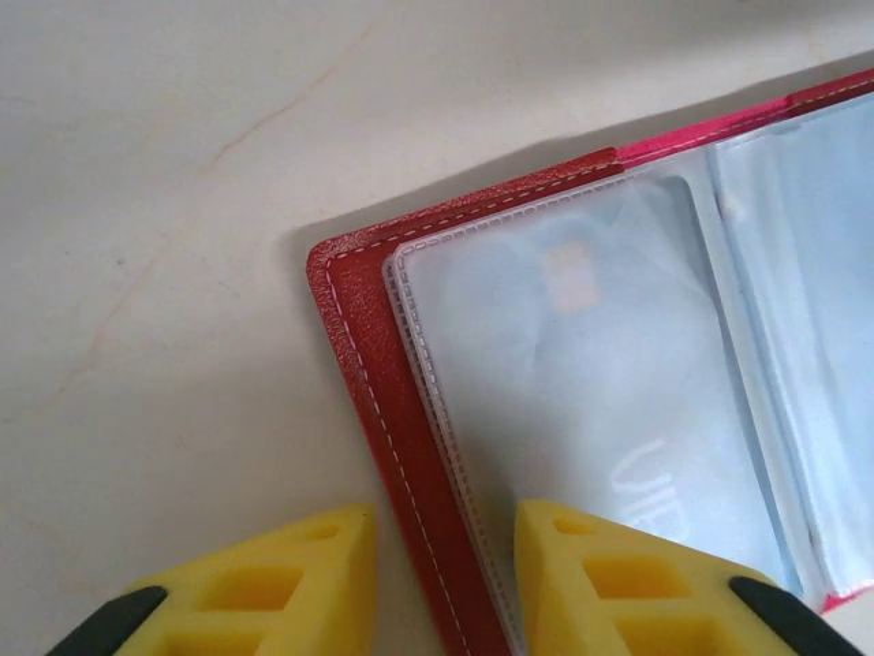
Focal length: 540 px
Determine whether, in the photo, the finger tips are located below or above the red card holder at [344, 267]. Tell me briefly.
The finger tips appear below the red card holder at [344, 267] in the photo.
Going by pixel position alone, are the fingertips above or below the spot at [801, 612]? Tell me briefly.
The fingertips appear above the spot at [801, 612] in the image.
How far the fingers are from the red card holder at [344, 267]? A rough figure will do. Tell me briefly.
That's about 2 inches.
